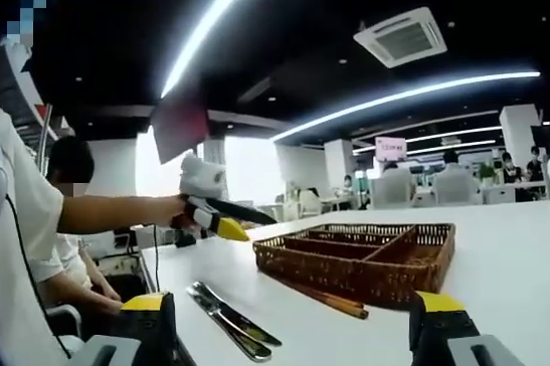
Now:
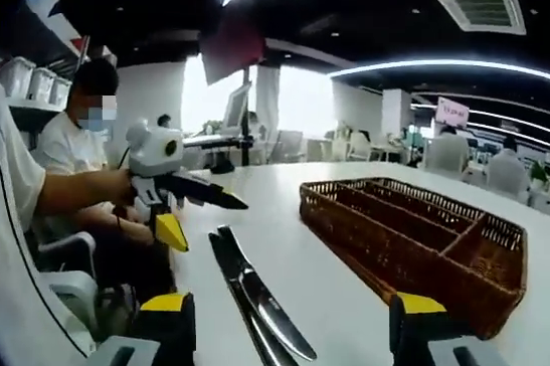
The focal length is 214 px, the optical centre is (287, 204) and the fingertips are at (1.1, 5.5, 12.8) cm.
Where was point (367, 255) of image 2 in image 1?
[312, 281]
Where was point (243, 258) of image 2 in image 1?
[217, 299]
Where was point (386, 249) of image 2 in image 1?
[324, 272]
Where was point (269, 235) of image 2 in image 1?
[235, 286]
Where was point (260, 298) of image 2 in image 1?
[235, 319]
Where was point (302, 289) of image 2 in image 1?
[265, 310]
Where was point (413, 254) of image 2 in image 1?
[342, 268]
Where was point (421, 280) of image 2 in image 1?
[354, 284]
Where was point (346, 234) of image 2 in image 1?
[293, 270]
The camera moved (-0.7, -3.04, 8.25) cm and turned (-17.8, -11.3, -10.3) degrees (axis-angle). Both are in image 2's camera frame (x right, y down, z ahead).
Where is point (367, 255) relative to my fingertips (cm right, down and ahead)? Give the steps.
In image 1: (312, 281)
Lens distortion: small
With the camera's turn undone = (312, 281) rotated by (17.8, 11.3, 10.3) degrees = (345, 220)
Parallax in y = 220 - 255 = -35 px
Pixels from centre = 220 - 204 = 16 px
Depth = (focal length × move down - pixels from centre × move ahead) / parallax = (214 × (-3.04) - 16 × 8.25) / (-35) = (-650.56 - 132) / (-35) = -782.56 / (-35) = 22.4 cm
Right of the camera ≈ 9.0 cm
Down from the camera ≈ 5.8 cm
From the fingertips = (right, down, depth) - fingertips = (9.0, 5.8, 22.4) - (1.1, 5.5, 12.8) = (7.9, 0.3, 9.6) cm
Between the fingers? no
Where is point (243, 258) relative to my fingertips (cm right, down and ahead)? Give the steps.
In image 1: (217, 299)
Lens distortion: too large to triangulate
Depth ≈ 22.9 cm
Right of the camera ≈ -4.9 cm
Down from the camera ≈ 6.1 cm
From the fingertips = (right, down, depth) - fingertips = (-4.9, 6.1, 22.9) - (1.1, 5.5, 12.8) = (-6.0, 0.6, 10.1) cm
Between the fingers? no
